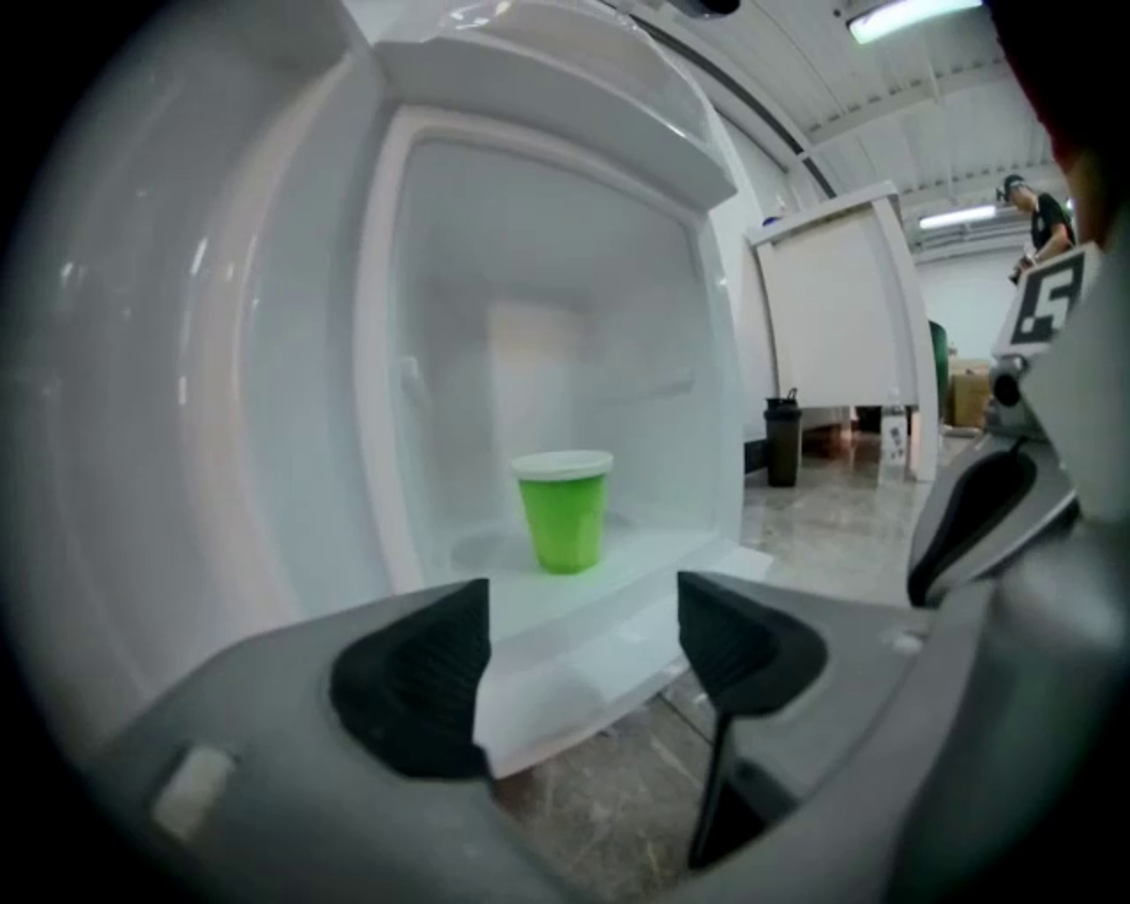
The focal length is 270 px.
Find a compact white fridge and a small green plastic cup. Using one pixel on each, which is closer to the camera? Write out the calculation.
Compact white fridge: at (528, 232), depth ≈ 19.0 cm
Small green plastic cup: at (565, 514), depth ≈ 16.0 cm
Comparison: 16.0 < 19.0
Closer to the camera: small green plastic cup
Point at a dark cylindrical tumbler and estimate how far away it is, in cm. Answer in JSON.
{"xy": [786, 438], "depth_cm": 49.4}
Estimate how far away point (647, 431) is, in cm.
26.1
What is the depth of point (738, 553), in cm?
21.2
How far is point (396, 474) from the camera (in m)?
0.091
